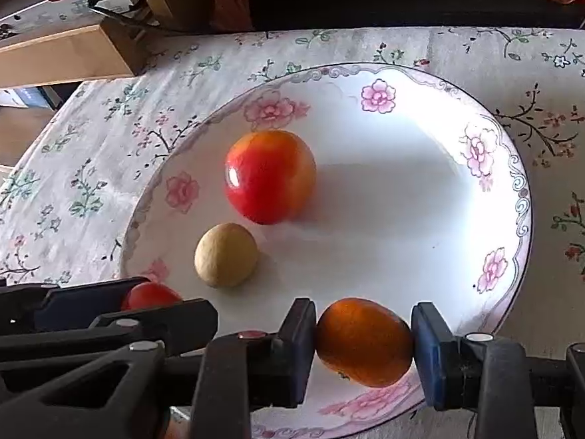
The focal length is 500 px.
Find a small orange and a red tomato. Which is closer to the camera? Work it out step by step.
Small orange: at (361, 338), depth ≈ 12.9 cm
Red tomato: at (268, 166), depth ≈ 21.4 cm
Depths: 12.9 < 21.4
Closer: small orange
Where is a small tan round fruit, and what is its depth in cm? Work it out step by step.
Position in the image: (227, 253)
Edges: (202, 279), (249, 232)
Apparent size = √((249 − 202)² + (279 − 232)²) = 66 px
Real size ≈ 3.0 cm
Depth = focal length × real size / apparent size = 500 × 3.0 / 66 = 22.7 cm
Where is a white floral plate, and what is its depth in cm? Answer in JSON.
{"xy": [416, 211], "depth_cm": 22.1}
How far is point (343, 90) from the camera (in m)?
0.253
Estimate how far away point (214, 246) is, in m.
0.211
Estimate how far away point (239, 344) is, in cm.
9.4
